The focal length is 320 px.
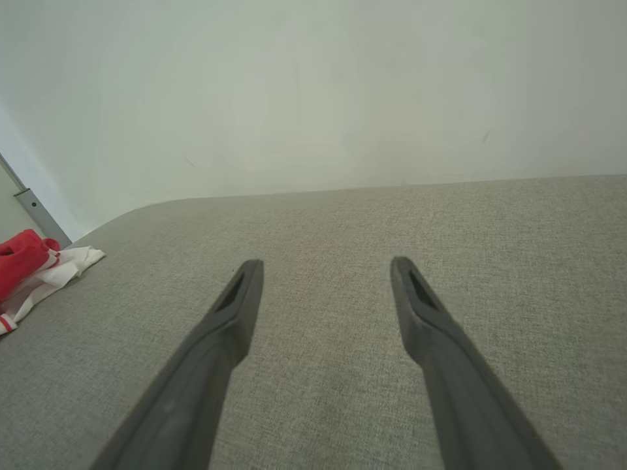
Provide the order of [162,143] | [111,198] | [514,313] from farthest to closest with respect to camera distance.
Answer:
1. [111,198]
2. [162,143]
3. [514,313]

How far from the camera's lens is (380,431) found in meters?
0.132

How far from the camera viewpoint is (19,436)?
0.194m

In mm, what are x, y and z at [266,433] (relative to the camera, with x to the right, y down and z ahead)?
(-21, 91, 147)

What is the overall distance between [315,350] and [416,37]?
1.268 ft

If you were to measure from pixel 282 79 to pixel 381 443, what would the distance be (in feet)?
1.573

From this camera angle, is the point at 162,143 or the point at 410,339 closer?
the point at 410,339

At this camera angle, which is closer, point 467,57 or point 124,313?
point 124,313

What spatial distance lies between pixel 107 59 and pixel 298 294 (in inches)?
25.54

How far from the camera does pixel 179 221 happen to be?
0.406 m

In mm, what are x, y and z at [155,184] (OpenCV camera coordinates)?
(-350, -113, 739)

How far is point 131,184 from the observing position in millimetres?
776

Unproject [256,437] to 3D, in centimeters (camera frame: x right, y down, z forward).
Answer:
(-2.6, 9.3, 14.8)

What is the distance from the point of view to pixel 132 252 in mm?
360

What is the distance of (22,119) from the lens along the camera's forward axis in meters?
0.824

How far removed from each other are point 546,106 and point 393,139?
0.191m

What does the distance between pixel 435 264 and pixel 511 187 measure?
14.4 centimetres

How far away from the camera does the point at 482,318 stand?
16.0 centimetres

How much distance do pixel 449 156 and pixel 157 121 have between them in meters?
0.540

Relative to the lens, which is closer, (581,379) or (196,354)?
(196,354)

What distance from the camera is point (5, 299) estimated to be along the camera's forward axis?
11.98 inches

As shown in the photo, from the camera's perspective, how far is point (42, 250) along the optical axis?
1.035 feet

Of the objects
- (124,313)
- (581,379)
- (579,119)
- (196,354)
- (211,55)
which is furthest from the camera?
(211,55)
